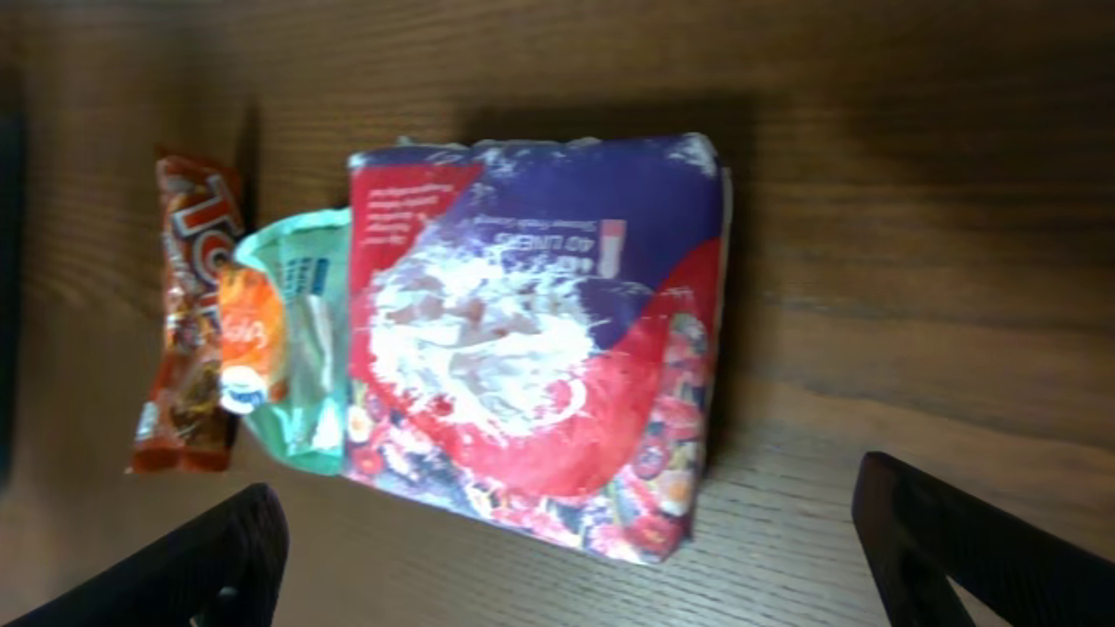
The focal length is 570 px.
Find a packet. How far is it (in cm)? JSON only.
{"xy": [183, 432], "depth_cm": 29.4}
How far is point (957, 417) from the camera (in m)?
0.164
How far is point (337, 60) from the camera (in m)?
0.283
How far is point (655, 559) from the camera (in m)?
0.153
